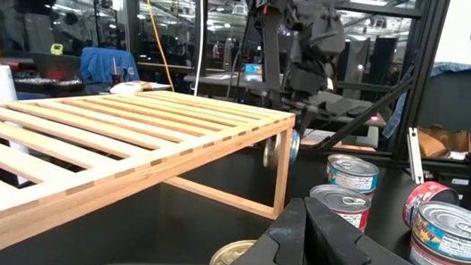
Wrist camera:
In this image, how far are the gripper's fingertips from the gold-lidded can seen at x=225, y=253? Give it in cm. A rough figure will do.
21
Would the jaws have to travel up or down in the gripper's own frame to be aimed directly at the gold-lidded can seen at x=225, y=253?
down
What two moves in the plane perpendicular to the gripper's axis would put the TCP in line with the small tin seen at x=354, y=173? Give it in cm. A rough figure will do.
12 to the right / 12 down
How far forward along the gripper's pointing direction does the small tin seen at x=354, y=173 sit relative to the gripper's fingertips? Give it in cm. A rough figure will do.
35
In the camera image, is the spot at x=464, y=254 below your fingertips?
yes
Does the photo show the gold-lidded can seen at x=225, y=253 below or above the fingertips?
below
